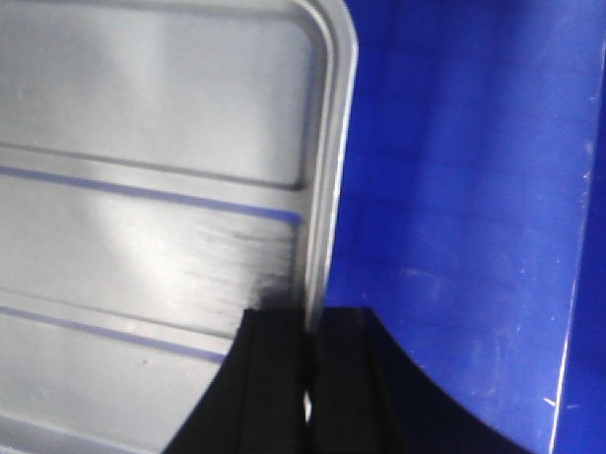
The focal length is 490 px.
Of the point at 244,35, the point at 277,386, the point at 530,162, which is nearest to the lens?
the point at 277,386

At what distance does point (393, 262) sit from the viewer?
0.873ft

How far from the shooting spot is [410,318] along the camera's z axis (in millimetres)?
265

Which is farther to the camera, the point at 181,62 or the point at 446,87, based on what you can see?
the point at 446,87

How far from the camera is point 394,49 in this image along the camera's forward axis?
269mm

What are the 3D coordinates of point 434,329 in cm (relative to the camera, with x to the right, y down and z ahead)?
(6.9, 5.4, 26.4)

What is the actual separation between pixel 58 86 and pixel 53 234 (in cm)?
4.4

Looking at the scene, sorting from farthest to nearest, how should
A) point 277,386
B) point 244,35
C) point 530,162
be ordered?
point 530,162 > point 244,35 > point 277,386

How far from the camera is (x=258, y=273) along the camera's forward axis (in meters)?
0.137

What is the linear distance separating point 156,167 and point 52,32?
50mm

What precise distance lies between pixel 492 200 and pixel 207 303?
18.1 centimetres

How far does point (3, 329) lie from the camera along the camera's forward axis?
15.7cm

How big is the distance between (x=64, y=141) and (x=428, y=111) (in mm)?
192

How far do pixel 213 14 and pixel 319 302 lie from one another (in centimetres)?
8.1

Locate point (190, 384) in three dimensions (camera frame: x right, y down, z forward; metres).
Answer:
(-0.033, 0.047, 0.148)

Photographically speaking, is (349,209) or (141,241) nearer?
(141,241)

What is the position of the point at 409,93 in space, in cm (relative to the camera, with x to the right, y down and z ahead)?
(5.9, -7.5, 27.1)

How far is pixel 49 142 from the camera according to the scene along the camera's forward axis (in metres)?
0.145

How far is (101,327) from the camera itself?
0.150 m

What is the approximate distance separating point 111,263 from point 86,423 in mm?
52

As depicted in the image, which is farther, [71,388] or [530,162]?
[530,162]

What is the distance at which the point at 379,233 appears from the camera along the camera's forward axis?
0.267 metres

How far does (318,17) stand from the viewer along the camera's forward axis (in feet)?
0.396
